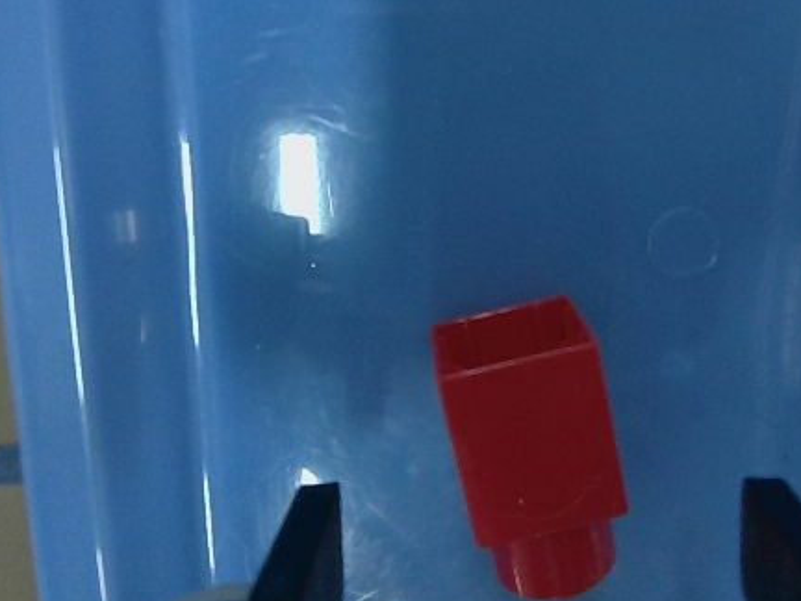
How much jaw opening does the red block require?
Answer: 30 millimetres or so.
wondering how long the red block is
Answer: 59 millimetres.
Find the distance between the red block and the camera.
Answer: Looks like 163 millimetres.
